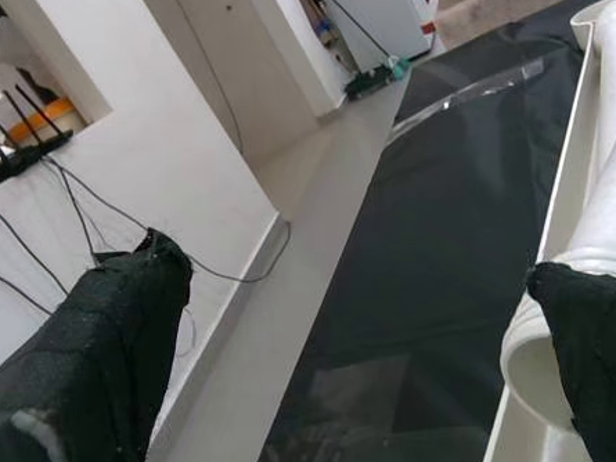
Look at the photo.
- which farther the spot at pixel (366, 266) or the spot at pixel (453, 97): The spot at pixel (453, 97).
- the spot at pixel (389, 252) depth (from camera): 0.39 m.
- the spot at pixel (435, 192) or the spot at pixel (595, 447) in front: The spot at pixel (595, 447).
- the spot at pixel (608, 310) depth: 0.08 m.
